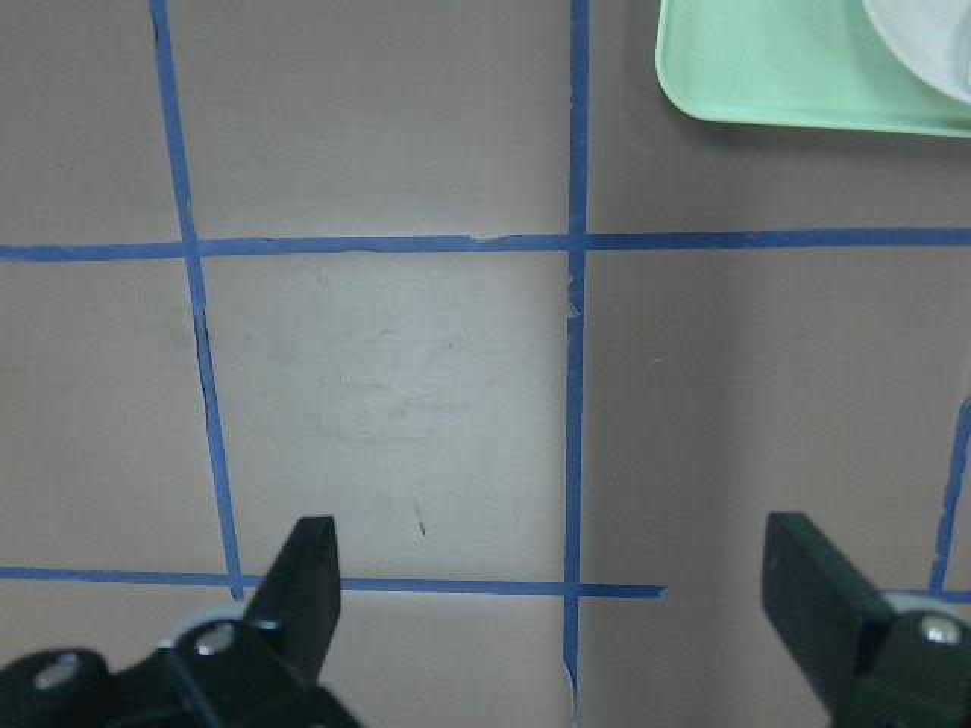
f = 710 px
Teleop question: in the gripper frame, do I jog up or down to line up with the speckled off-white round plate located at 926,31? up
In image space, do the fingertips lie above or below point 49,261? below
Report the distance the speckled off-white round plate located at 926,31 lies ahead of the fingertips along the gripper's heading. approx. 0.262 m
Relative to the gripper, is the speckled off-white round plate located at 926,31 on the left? nope
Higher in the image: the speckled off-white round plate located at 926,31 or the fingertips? the speckled off-white round plate located at 926,31
